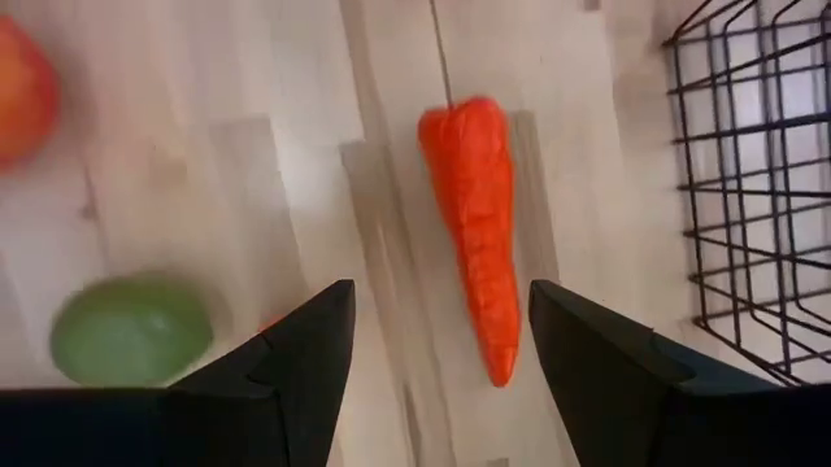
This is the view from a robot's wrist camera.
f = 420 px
How far should the fingers shift up or down, in the wrist frame, to be in line with the orange-red carrot seen at (462, 130)? Report lengths in m. Answer in a sentence. -> In the eye-in-hand camera, the up/down gap between the gripper's aim and the orange-red carrot seen at (462, 130) is 0.033 metres up.
Approach-axis distance from fingertips to the orange-red carrot seen at (462, 130), please. Report lengths in m. Answer in a sentence. -> Only counting the approach direction, the orange-red carrot seen at (462, 130) is forward of the fingertip plane by 0.083 metres.
what sideways move puts the gripper in line with the orange-red carrot seen at (462, 130)? Report lengths in m. Answer in a sentence. -> Laterally, the orange-red carrot seen at (462, 130) lies away from the gripper tips by 0.010 metres to the right.
